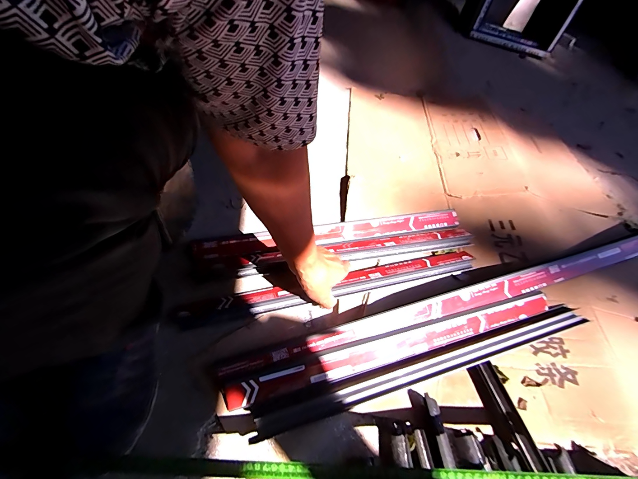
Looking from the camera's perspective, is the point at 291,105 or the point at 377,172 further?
the point at 377,172

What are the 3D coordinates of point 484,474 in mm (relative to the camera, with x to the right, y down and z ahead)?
(194, 276, 353)

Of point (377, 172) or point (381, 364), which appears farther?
point (377, 172)

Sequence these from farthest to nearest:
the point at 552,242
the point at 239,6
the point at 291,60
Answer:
the point at 552,242 → the point at 291,60 → the point at 239,6

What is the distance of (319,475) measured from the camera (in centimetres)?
35.4

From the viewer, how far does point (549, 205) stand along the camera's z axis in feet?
2.605

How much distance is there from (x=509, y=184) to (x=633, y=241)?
0.291 meters

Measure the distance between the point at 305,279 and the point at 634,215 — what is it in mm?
1049

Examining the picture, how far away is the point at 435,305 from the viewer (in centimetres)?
56.3

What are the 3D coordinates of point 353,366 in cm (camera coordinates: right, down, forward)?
(5.8, 21.1, 50.2)

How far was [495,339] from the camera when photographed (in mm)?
561

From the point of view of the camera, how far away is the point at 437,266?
0.656 m

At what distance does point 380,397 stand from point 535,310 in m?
0.366

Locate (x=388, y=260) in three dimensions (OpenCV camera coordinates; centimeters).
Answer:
(15.8, 4.7, 68.2)

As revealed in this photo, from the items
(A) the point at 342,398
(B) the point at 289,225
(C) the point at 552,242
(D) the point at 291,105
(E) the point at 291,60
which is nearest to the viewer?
(E) the point at 291,60

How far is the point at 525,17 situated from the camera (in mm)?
1918

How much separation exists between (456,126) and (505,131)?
0.540ft

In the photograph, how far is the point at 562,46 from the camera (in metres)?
2.065

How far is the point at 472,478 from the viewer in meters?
0.355

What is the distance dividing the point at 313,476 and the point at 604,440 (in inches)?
18.53

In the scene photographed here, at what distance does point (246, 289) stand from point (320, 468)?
12.87 inches

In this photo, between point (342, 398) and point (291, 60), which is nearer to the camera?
point (291, 60)

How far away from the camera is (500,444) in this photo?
0.458 meters
